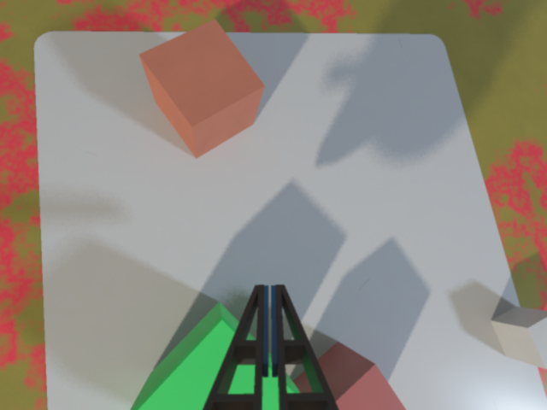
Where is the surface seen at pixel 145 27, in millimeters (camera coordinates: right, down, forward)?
(-84, -116, 194)

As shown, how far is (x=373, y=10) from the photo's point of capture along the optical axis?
236 mm

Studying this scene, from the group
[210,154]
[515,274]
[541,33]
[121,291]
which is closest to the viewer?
[121,291]

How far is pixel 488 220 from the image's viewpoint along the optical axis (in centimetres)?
21.9

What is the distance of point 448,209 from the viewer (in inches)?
8.42

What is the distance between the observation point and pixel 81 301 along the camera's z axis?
156mm

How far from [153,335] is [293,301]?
0.080m

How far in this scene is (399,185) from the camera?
8.24 inches

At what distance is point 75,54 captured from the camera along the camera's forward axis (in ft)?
0.594

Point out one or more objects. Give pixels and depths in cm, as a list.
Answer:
- cube (523, 335): 18.3 cm
- block (202, 369): 11.8 cm

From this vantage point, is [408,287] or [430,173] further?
[430,173]

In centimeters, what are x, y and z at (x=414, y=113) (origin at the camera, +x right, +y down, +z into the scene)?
(10.7, -7.0, 22.4)

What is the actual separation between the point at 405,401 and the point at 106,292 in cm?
18.7

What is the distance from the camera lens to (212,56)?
150 mm

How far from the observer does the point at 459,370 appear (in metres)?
0.192

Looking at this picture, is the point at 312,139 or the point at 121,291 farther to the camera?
the point at 312,139

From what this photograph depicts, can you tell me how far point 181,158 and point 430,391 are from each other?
212mm

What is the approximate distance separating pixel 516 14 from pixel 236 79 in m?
0.290
